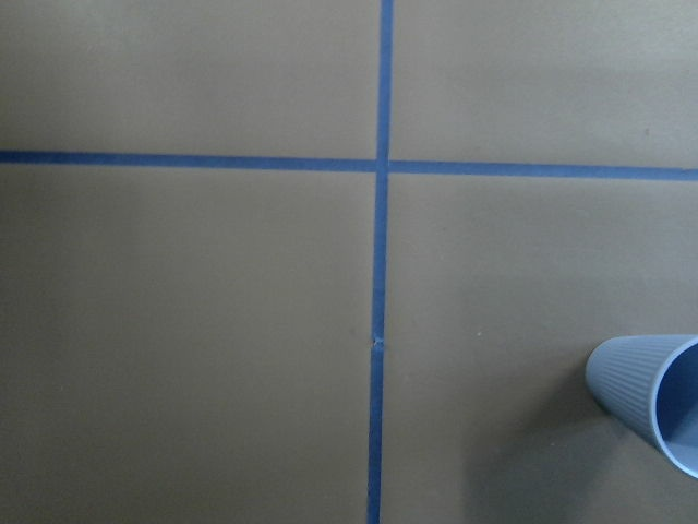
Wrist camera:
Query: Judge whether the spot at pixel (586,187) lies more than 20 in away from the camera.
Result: No.
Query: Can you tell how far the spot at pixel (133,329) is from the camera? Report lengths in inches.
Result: 14.8 in.
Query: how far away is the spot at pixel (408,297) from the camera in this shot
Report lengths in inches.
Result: 14.9 in.
